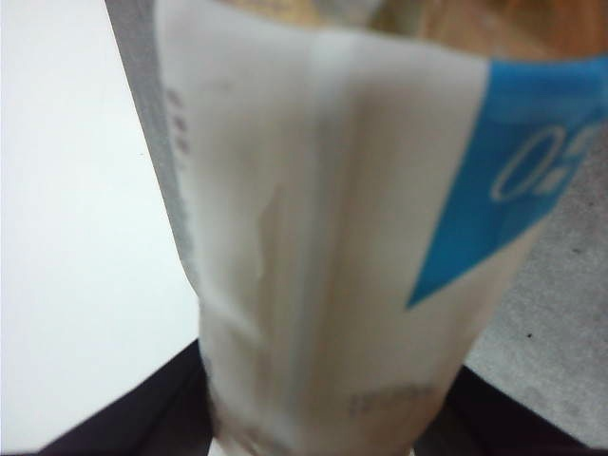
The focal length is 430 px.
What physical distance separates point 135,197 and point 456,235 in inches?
21.32

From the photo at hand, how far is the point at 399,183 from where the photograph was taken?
0.06m

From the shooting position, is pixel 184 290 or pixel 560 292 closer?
pixel 560 292

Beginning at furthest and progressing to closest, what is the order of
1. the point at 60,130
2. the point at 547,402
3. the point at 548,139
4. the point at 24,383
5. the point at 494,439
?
the point at 24,383, the point at 60,130, the point at 547,402, the point at 548,139, the point at 494,439

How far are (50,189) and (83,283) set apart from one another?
0.15 meters

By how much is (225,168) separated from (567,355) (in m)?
0.25

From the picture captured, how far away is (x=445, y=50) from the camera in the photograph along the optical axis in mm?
144

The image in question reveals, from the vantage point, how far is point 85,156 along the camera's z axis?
524 millimetres

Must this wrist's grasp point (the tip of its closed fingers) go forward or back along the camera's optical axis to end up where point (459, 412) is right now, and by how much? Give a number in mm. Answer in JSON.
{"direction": "back", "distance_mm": 46}

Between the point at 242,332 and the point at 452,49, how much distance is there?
0.14 metres

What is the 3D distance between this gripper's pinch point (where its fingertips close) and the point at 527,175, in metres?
0.09

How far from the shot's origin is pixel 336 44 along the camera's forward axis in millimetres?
69

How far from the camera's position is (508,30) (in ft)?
0.50

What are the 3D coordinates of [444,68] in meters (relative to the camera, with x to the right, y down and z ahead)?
(0.037, -0.045, 0.122)

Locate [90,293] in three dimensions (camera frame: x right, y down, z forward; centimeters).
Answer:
(-31.1, 9.1, 61.1)

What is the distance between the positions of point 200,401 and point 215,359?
0.043 ft

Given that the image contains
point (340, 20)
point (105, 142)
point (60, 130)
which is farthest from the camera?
point (105, 142)

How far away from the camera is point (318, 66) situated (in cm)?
6.6

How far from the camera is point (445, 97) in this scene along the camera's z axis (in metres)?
0.12

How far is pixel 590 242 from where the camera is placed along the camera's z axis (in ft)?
0.70

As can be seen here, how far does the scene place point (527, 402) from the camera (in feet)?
0.97

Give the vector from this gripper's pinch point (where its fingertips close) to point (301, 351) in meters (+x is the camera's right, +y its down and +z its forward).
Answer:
(-0.002, -0.015, -0.073)

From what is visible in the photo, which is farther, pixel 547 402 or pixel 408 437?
pixel 547 402

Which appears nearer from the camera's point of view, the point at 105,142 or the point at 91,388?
the point at 105,142

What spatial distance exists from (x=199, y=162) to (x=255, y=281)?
0.161ft

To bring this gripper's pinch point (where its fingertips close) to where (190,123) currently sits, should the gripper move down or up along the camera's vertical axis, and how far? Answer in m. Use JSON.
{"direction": "up", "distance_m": 0.056}

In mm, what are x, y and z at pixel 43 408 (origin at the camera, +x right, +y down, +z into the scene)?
(-398, 266, 641)
